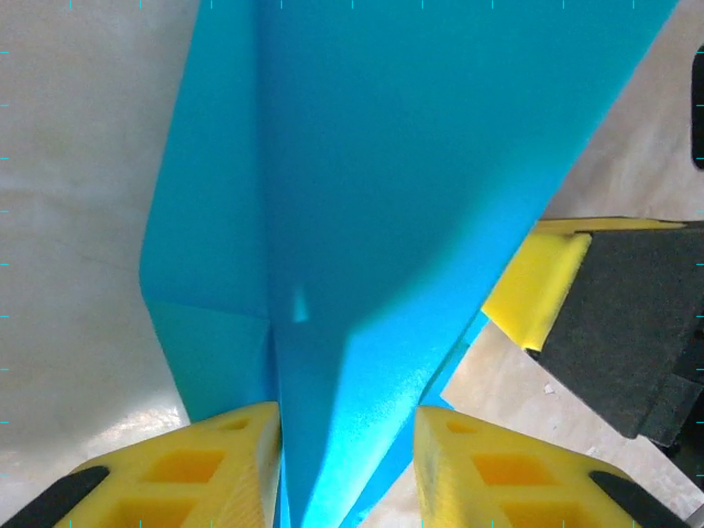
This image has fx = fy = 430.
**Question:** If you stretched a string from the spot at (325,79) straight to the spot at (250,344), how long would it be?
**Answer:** It comes to 2.3 in.

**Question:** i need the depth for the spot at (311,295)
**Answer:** I'd estimate 3.7 in.

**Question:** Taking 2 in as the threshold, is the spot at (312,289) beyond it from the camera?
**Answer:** yes

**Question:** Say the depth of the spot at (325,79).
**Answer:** Estimated at 3.5 in.

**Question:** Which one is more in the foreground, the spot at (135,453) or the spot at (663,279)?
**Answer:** The spot at (135,453) is closer.

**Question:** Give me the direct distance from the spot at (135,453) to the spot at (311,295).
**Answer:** roughly 1.7 in

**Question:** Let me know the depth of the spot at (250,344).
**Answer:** The spot at (250,344) sits about 3.7 in away.

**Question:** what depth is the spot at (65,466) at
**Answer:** It's roughly 3.7 in from the lens.

